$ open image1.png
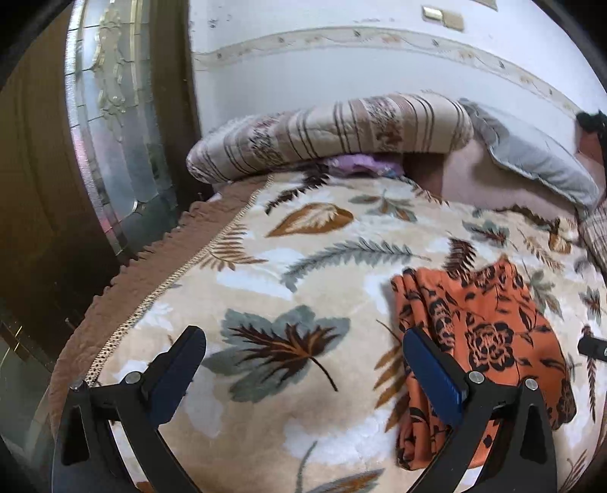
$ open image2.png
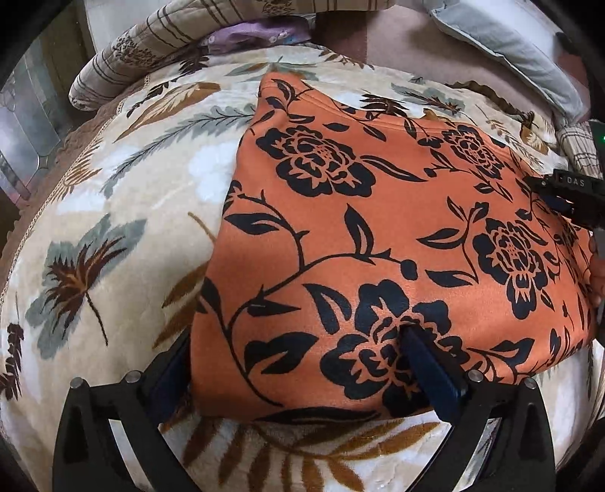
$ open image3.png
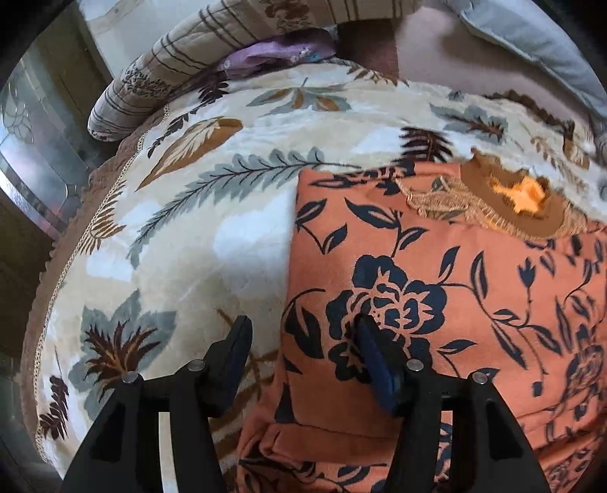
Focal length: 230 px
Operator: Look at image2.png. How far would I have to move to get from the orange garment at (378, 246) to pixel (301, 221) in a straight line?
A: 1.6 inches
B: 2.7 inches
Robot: A
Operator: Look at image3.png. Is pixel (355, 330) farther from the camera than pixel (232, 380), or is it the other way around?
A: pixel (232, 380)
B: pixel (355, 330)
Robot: B
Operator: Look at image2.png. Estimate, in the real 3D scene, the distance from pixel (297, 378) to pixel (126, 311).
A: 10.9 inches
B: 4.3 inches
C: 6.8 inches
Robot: B
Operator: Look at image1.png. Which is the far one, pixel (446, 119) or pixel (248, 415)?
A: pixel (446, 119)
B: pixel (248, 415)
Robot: A
